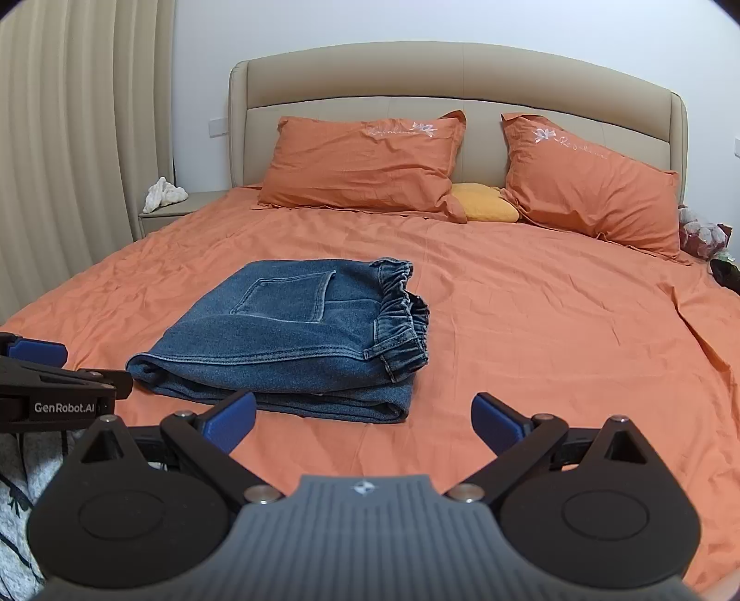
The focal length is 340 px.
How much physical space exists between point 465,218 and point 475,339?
58.3 centimetres

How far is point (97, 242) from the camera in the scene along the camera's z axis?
1078 mm

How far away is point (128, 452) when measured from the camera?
6.0 centimetres

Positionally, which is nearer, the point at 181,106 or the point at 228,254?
the point at 228,254

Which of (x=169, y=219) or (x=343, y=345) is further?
(x=169, y=219)

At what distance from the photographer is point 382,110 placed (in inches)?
43.65

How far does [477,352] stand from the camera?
0.405 metres

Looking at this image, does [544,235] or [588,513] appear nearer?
[588,513]

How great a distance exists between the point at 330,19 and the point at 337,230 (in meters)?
1.040

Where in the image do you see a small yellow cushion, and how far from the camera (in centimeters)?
(486, 208), 93.0 centimeters

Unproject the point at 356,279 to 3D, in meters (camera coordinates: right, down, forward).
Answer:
(-0.014, -0.039, 0.422)

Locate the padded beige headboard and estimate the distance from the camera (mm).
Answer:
(463, 79), 1004 mm

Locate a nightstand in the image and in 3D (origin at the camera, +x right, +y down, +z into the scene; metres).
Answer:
(171, 213), at (-0.844, -0.420, 1.261)

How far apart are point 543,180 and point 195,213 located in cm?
112.4

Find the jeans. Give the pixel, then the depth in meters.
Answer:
(287, 342), 0.312 meters

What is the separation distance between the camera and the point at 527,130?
93.6cm

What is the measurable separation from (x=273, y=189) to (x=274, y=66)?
64.3 centimetres

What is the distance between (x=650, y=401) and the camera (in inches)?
12.64

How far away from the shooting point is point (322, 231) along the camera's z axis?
823 millimetres

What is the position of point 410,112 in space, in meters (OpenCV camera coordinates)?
(0.151, -0.716, 1.085)

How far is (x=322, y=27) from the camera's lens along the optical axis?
1.066 meters
